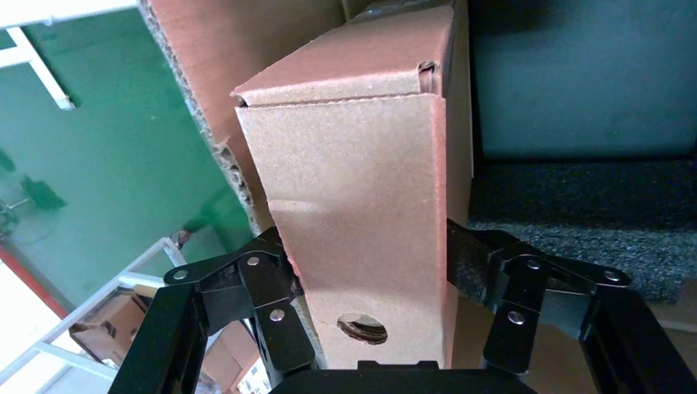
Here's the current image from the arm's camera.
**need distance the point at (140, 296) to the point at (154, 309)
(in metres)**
1.678 metres

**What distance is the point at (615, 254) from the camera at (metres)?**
0.254 metres

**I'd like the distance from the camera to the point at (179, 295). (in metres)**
0.105 metres

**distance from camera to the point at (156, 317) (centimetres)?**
9.6 centimetres

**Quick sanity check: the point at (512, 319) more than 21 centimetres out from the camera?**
no

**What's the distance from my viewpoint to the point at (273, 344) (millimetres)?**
86 millimetres

